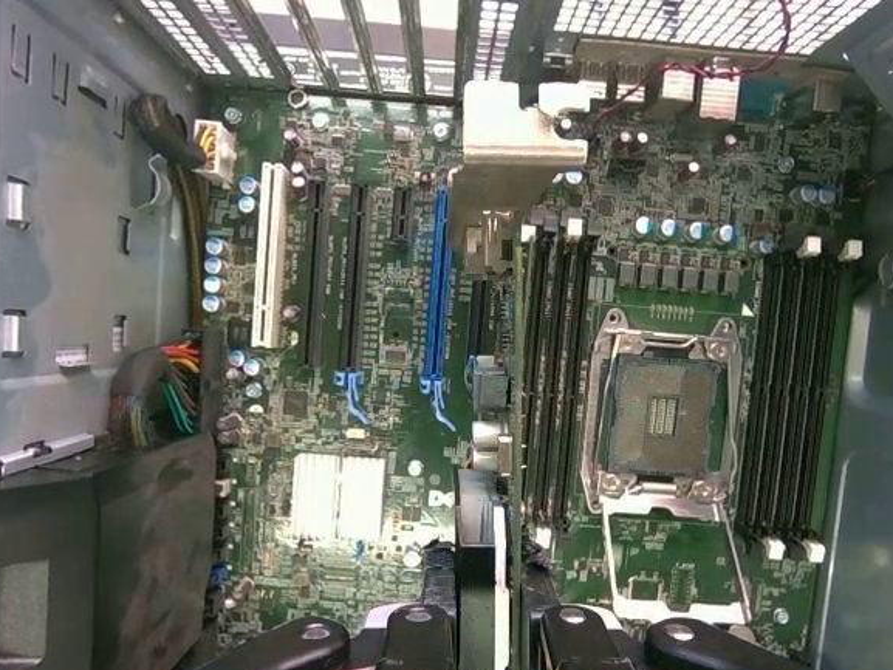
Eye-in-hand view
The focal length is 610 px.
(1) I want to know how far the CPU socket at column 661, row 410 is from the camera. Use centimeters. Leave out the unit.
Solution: 30.4
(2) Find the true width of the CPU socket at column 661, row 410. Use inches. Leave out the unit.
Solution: 3.0
